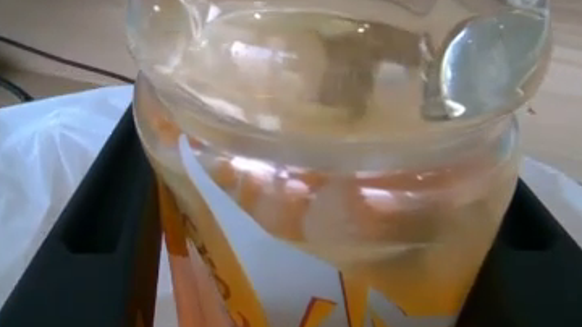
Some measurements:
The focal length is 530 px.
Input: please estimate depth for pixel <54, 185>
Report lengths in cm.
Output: About 15.8 centimeters.
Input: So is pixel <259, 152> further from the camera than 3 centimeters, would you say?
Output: yes
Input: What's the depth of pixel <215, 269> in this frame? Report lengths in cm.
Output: Pixel <215, 269> sits about 8.8 centimeters away.
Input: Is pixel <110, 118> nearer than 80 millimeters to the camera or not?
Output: no
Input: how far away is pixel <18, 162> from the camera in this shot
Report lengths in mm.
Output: Maybe 151 millimeters.
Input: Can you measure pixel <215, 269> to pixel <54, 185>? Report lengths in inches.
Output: Around 3.7 inches.
